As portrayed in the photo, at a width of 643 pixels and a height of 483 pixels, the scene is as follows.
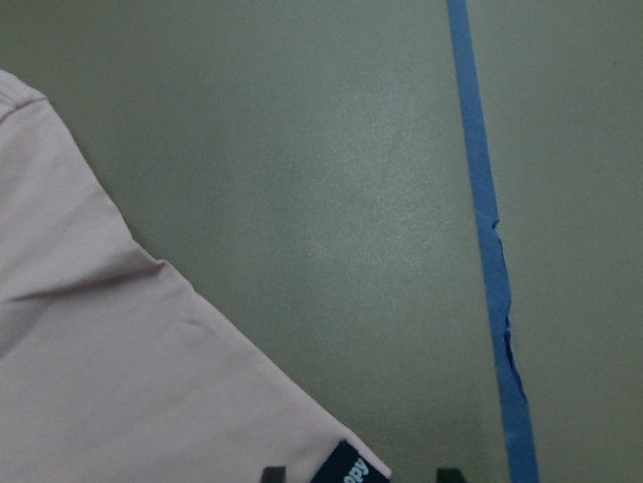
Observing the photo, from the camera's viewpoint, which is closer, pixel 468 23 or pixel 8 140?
pixel 8 140

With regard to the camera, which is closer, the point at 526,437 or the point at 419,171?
the point at 526,437

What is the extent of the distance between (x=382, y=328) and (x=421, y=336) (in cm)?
1.5

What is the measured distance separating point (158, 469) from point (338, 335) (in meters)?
0.07

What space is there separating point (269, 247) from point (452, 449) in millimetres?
99

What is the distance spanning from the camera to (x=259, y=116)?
21.1cm

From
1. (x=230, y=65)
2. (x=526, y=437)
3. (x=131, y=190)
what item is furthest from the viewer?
(x=230, y=65)

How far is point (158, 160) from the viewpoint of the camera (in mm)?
199

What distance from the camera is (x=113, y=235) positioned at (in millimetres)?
185

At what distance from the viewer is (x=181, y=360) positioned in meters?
0.17

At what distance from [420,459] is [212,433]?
0.234 ft

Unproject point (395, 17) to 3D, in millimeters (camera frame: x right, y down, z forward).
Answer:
(37, -114, 238)

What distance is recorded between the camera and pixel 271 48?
22.6 cm

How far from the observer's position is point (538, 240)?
0.19 meters

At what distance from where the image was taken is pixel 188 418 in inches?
6.29

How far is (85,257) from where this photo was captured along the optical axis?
0.593ft

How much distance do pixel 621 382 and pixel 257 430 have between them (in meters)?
0.13

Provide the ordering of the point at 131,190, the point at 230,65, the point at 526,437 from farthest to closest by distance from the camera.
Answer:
the point at 230,65, the point at 131,190, the point at 526,437

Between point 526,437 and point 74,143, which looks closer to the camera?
point 526,437

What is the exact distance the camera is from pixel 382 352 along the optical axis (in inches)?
6.75

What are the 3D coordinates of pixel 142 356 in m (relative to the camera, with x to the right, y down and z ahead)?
(-0.065, 0.042, 0.167)

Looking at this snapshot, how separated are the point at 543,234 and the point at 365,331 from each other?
86 millimetres

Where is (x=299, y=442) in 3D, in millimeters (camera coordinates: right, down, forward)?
(-8, 69, 158)
